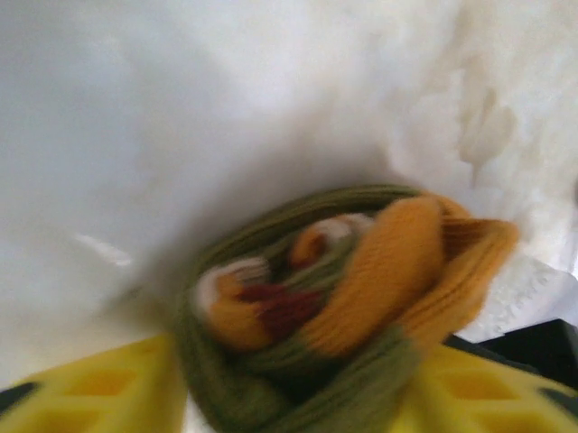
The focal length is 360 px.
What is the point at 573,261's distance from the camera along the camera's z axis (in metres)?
0.422

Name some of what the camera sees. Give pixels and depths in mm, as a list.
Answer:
- olive-and-orange sock roll [387,271]: 71 mm

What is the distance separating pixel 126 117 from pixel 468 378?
7.8cm

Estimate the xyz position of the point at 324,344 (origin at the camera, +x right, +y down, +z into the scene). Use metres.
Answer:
(0.008, 0.023, 0.066)

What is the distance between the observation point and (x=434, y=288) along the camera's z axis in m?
0.075

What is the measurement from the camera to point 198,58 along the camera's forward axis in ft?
0.182

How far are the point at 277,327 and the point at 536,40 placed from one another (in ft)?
0.386

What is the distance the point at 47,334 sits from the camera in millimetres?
67

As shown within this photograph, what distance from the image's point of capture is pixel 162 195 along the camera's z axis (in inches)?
2.56

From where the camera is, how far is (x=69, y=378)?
0.065 m

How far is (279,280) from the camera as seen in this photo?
0.257 feet

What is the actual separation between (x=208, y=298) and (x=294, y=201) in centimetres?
3.1

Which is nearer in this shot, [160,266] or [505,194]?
[160,266]

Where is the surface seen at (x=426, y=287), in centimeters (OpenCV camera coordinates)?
(3.0, 1.4, 7.5)

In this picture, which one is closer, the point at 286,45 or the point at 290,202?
the point at 286,45

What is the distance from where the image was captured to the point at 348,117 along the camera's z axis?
0.081 meters

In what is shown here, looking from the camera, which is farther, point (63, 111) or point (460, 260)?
point (460, 260)

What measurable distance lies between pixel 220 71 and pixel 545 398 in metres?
0.079
